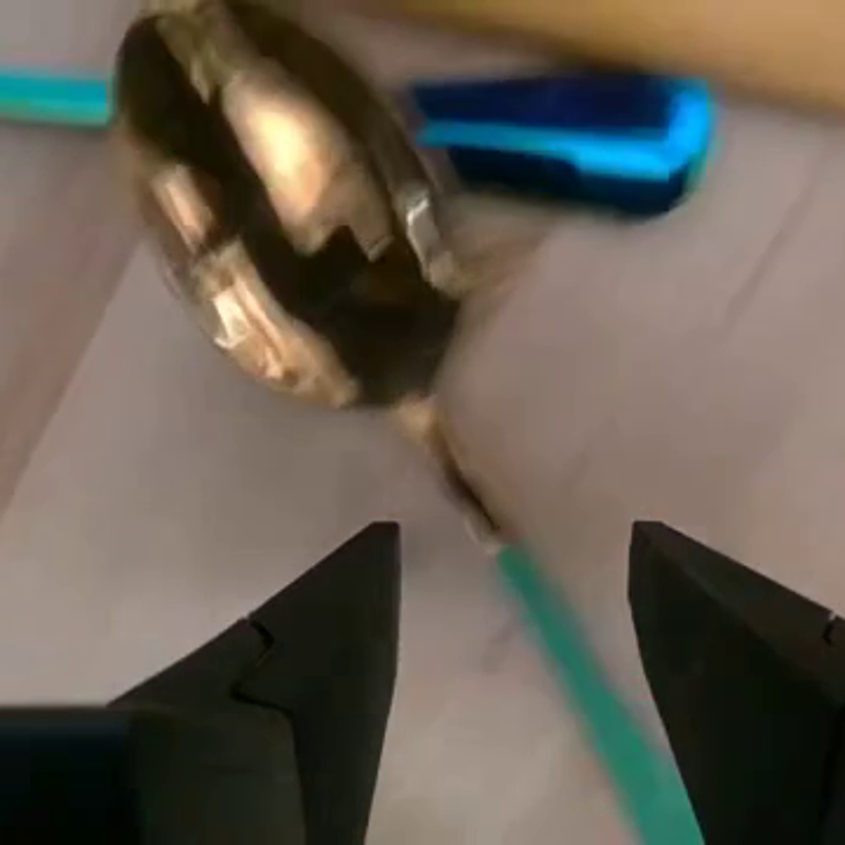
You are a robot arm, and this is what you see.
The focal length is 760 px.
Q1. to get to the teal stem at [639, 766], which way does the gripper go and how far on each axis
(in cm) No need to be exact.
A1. Right by 2 centimeters; down by 4 centimeters; forward by 0 centimeters

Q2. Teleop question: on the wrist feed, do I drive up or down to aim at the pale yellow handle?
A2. Up

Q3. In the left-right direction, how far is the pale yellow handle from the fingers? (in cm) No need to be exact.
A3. Right by 4 centimeters

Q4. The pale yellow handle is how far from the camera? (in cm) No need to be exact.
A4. About 10 centimeters

